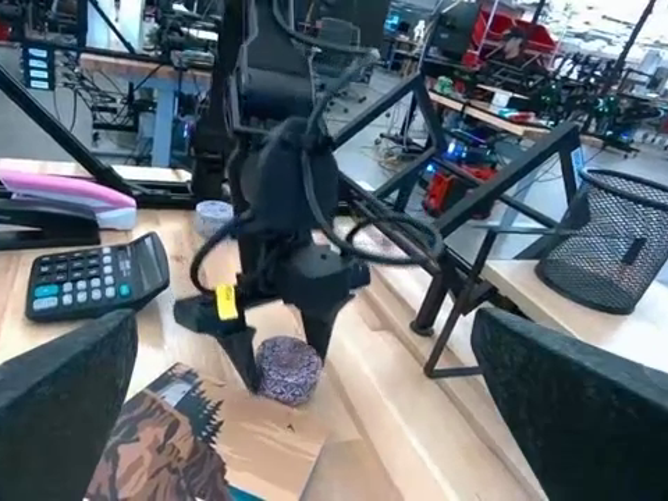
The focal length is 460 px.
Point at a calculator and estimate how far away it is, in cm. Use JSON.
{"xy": [91, 283], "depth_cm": 48.8}
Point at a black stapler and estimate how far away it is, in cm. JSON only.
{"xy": [66, 223], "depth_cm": 58.8}
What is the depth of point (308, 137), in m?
0.311
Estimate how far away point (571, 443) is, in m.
0.077
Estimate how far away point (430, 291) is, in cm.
54.3
